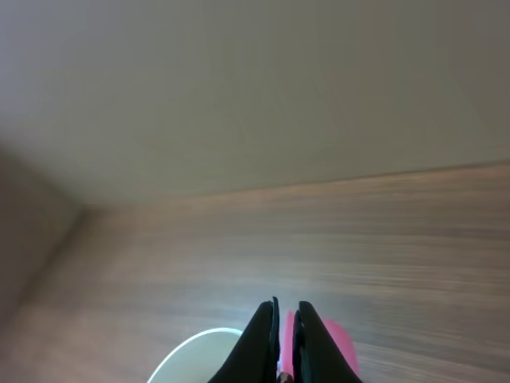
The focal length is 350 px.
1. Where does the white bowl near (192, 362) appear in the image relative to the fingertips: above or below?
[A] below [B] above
A
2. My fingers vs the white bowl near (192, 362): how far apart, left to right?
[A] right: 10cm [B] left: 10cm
B
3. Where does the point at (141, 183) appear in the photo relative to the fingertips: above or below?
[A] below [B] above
B
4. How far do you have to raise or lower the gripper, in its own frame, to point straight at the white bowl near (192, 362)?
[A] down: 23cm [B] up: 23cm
A
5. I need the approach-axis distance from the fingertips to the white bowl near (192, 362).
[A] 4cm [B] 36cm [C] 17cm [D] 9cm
C
